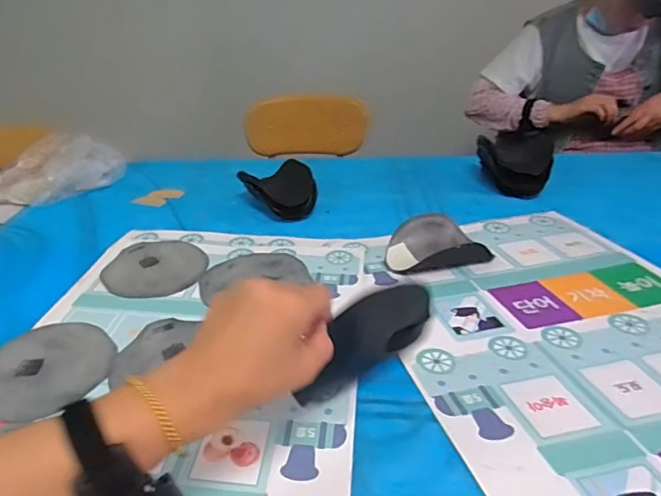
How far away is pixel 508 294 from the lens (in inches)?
26.06

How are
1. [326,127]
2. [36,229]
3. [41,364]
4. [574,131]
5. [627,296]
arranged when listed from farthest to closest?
[326,127]
[574,131]
[36,229]
[627,296]
[41,364]

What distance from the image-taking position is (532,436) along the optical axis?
1.506 feet

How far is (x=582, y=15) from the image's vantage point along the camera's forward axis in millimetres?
1393

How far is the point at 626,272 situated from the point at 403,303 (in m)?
0.41

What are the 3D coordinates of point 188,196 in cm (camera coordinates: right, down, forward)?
(-28.9, -10.5, 98.6)

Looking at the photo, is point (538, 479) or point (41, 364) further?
point (41, 364)

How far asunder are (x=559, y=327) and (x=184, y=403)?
0.47m

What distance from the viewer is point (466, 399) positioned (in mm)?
498

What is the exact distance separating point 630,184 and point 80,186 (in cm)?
105.8

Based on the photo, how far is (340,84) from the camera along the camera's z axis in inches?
69.90

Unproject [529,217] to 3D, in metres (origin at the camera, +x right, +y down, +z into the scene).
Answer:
(0.325, -0.050, 0.869)

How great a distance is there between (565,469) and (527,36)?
129.4 cm

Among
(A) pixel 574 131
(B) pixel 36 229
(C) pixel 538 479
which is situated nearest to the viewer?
(C) pixel 538 479

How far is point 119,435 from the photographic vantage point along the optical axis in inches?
10.64

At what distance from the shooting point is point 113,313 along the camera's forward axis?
2.004 feet

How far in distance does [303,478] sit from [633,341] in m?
0.40

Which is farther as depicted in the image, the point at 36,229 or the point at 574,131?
the point at 574,131

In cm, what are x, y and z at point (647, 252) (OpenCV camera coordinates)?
(44.7, 0.8, 76.8)

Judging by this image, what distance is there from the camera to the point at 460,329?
23.45 inches

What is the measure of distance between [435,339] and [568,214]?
0.45m

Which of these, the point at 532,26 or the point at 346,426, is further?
the point at 532,26

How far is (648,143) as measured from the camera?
139.6cm
